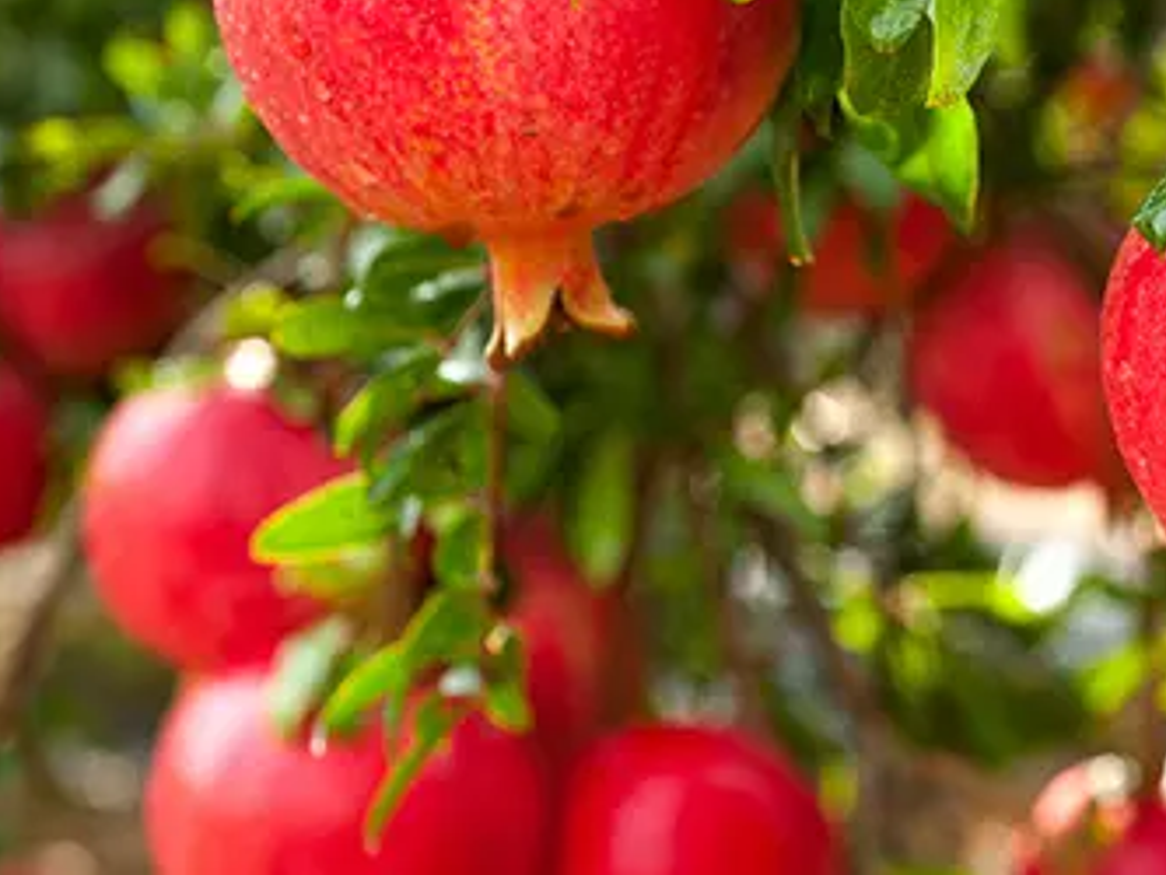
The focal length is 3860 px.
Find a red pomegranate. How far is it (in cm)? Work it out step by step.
Position in the image: (197, 519)
Endpoints: (187, 666), (204, 390)
Apparent size = √((204 - 187)² + (666 - 390)²) = 277 px
Real size ≈ 7.8 cm
Depth = focal length × real size / apparent size = 3860 × 7.8 / 277 = 108.7 cm
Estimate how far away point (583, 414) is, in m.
1.10
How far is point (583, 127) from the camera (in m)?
0.72
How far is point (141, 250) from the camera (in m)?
1.40
